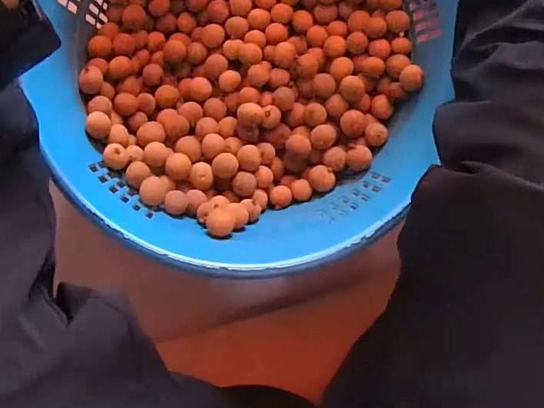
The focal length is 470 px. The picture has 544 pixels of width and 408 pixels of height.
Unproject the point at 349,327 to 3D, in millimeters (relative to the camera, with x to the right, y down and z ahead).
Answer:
(77, 126, 467)

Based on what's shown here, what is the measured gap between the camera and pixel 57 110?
1.104ft

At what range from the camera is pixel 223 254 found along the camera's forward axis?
354mm

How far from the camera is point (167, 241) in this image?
1.161 feet

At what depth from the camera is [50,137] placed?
12.67 inches

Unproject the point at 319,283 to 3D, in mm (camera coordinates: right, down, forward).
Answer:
(47, 79, 465)

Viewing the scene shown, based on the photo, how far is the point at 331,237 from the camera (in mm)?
365

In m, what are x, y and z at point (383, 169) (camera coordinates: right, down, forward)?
(0.097, -0.030, 0.404)

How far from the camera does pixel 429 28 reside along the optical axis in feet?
1.331

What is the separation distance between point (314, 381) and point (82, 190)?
0.293m

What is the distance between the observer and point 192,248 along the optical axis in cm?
35.5

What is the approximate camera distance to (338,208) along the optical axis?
1.300 feet

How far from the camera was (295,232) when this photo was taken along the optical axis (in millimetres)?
381
